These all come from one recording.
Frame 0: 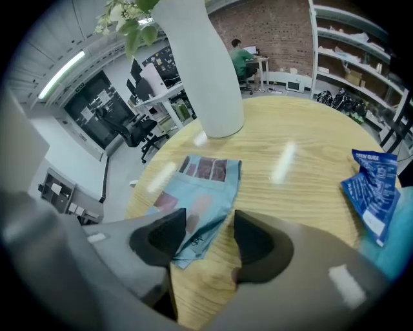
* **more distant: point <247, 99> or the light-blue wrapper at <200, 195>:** point <247, 99>
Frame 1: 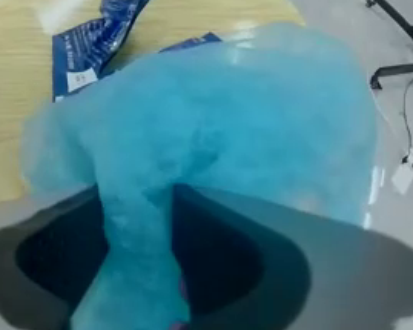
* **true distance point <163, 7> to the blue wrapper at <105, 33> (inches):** 3.0
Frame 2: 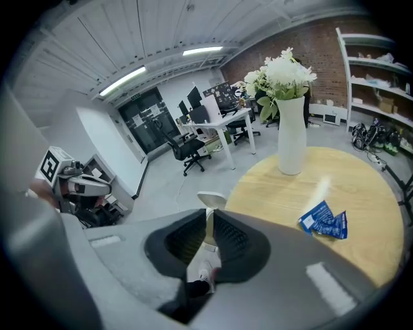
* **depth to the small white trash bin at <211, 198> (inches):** 20.2
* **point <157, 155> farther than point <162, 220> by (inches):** 152.7
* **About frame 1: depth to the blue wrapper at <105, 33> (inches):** 5.7
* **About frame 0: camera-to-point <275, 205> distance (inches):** 3.7
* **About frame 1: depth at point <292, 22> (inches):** 7.6
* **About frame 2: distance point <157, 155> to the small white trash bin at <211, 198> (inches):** 162.8
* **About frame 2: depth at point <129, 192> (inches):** 71.5
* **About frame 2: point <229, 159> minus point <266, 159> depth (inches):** 40.3
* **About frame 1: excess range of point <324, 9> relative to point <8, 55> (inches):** 43.0
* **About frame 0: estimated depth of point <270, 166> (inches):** 4.8
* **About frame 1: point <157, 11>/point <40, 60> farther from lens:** point <157, 11>
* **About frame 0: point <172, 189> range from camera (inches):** 5.8
